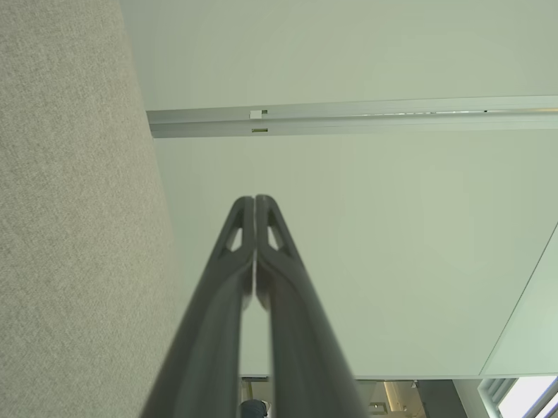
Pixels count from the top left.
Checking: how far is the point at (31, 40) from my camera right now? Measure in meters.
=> 0.183 metres
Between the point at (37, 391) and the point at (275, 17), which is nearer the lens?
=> the point at (37, 391)
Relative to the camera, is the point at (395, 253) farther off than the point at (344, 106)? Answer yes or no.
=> yes
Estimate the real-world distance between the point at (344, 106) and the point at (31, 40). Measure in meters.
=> 0.614 metres
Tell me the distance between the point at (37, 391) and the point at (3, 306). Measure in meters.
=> 0.064 metres
